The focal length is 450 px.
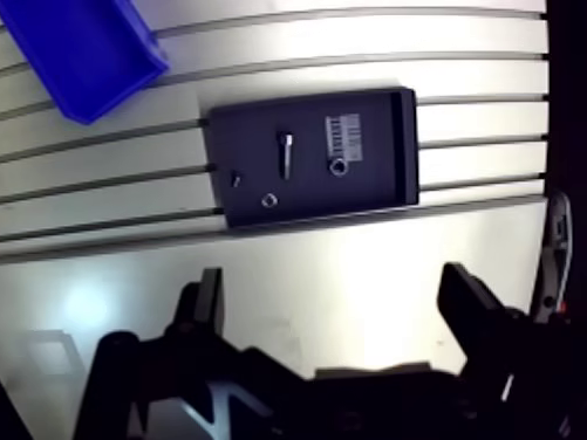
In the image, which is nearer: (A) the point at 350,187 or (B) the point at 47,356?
(A) the point at 350,187

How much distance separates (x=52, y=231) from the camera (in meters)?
0.487

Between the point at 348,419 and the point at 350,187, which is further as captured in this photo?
the point at 350,187

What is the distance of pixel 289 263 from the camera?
511 millimetres

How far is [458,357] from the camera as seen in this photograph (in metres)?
0.588

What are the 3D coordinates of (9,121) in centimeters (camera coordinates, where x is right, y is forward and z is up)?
(-31.9, 42.8, 11.5)

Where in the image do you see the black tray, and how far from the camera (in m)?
(407, 141), 0.452 m

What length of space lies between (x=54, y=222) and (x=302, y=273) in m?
0.301

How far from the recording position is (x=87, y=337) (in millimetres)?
528

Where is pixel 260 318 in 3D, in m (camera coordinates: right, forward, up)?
(-0.039, 0.535, -0.120)

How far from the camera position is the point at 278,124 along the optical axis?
0.456 m

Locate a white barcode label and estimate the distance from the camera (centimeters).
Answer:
(345, 132), 46.5 centimeters

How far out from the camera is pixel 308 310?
0.536 m

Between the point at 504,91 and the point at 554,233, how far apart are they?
0.205 meters

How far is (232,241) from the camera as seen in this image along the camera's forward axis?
0.494m

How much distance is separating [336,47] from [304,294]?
282 mm

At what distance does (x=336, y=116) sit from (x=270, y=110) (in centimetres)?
6.9

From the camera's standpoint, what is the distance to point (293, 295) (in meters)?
0.527

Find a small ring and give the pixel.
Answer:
(338, 165)

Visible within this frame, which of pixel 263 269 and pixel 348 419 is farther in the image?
pixel 263 269
